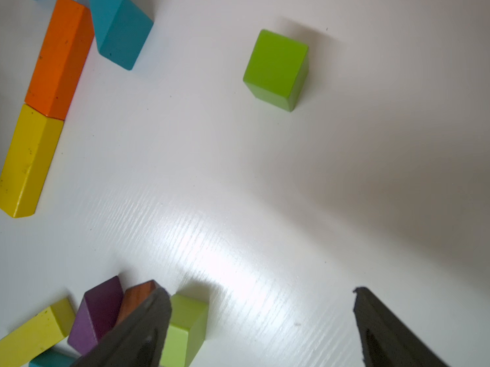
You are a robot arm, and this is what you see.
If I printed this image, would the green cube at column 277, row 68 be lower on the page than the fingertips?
No
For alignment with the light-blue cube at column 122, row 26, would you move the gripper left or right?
Left
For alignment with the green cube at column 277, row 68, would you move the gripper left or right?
Right
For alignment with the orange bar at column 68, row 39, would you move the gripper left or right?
Left
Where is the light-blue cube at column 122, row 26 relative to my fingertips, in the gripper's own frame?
Left: 9.6 cm, then up: 10.8 cm, then forward: 12.2 cm
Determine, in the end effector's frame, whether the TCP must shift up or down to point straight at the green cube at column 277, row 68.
Up
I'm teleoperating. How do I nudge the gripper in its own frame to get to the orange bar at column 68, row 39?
Left: 15.3 cm, then up: 10.2 cm, then forward: 14.2 cm
